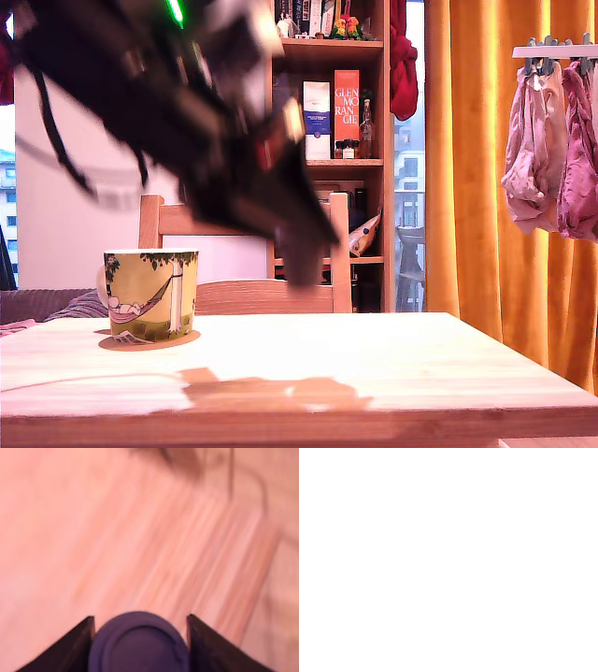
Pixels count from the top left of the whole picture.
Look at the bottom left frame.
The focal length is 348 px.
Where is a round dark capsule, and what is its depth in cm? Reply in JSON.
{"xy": [140, 666], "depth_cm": 10.8}
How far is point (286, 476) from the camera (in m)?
1.24
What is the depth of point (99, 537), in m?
0.24
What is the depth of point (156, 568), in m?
0.23
